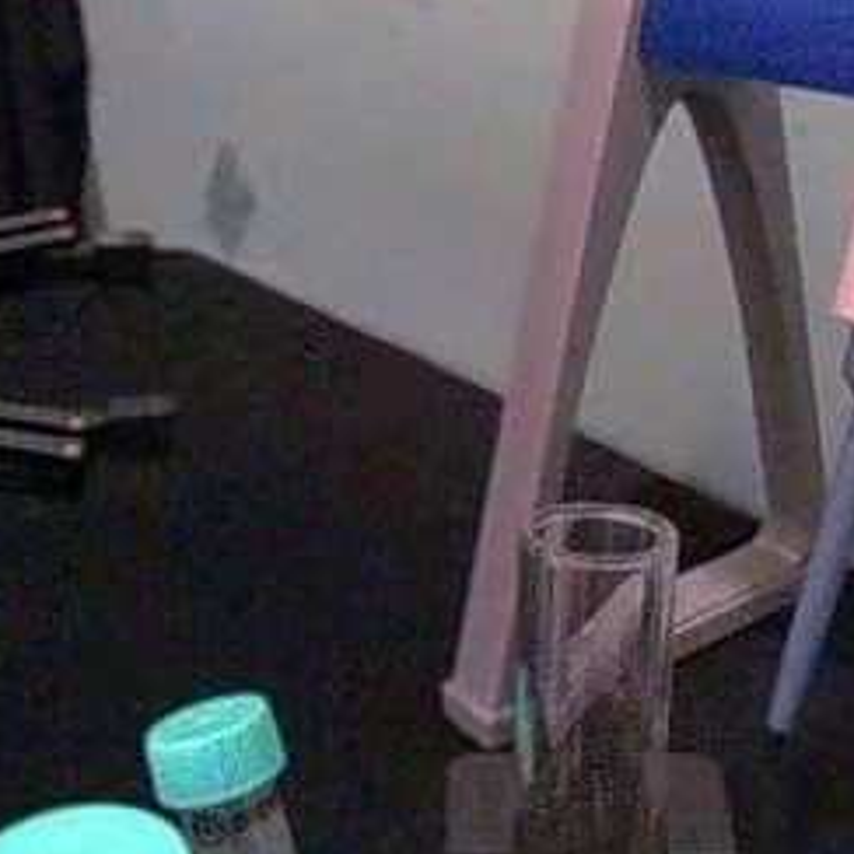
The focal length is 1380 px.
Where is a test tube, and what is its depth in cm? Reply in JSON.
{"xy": [593, 712], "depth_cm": 13.9}
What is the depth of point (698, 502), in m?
0.566
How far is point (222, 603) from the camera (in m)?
0.510
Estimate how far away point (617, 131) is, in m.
0.382
